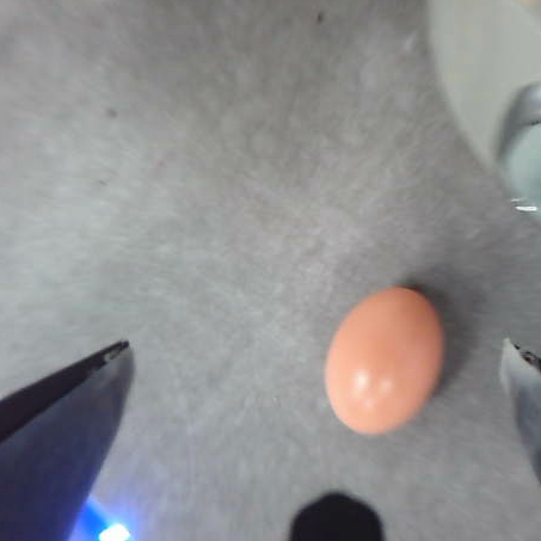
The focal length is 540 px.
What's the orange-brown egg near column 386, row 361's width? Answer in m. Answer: 0.047 meters.
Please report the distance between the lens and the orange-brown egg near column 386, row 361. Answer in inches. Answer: 8.0 inches.
